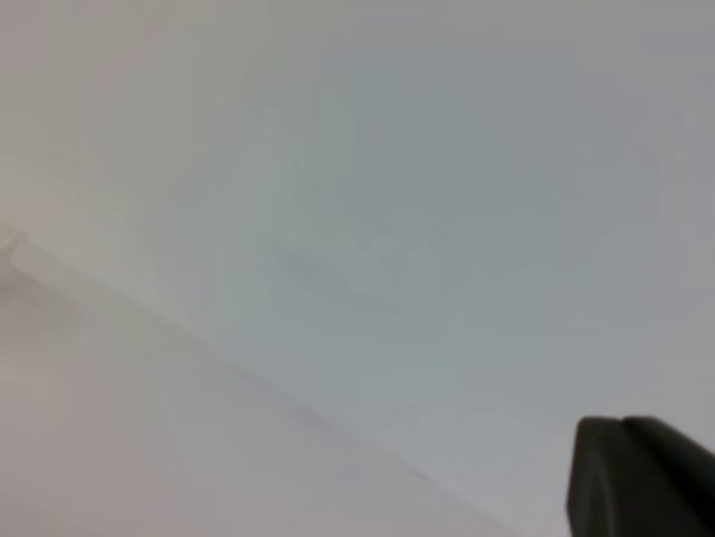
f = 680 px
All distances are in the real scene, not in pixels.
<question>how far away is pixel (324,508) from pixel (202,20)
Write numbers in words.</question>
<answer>Thirty-eight centimetres</answer>
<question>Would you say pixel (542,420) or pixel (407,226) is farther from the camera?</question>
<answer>Pixel (542,420)</answer>
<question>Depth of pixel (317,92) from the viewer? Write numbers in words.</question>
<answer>Forty-nine centimetres</answer>
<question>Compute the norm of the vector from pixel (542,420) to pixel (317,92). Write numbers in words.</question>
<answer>Thirty-four centimetres</answer>
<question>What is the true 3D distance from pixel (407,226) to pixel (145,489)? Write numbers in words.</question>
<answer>Twenty-seven centimetres</answer>
